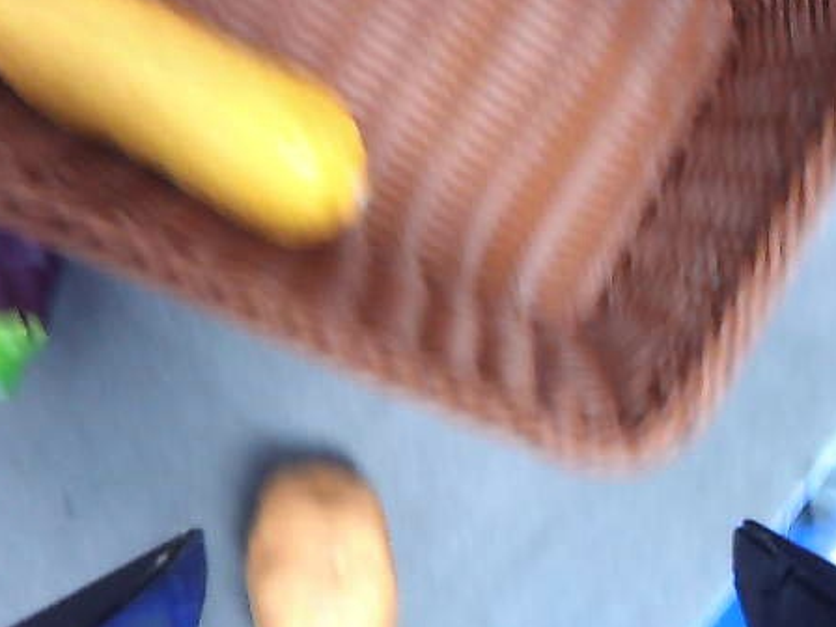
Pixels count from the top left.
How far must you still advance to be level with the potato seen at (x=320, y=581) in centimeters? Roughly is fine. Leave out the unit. 15
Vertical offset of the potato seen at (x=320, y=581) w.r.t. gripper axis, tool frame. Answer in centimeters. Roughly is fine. 11 down
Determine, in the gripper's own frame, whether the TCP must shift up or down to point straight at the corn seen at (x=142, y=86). up
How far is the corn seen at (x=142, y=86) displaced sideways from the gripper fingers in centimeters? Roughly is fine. 10 to the left
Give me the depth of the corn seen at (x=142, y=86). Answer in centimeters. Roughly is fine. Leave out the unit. 27
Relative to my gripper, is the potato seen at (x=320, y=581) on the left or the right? left
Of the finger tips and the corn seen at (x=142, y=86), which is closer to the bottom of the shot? the finger tips
